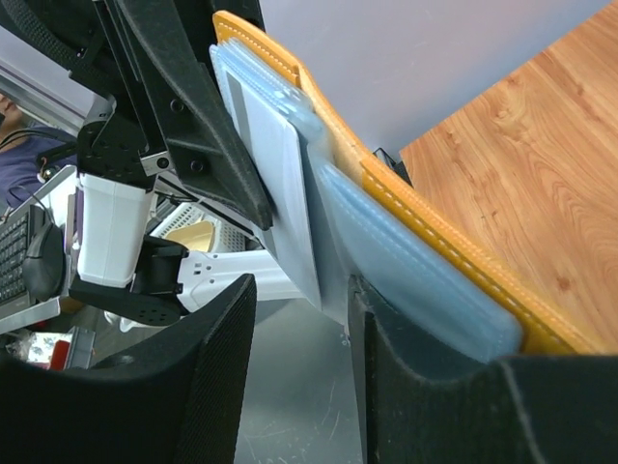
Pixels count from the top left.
lens-to-pale credit card near (285, 192) distance: 13.7 cm
pixel (259, 290) or pixel (325, 279) nearer camera: pixel (325, 279)
real distance the pale credit card near (285, 192) to pixel (259, 290): 35.7 cm
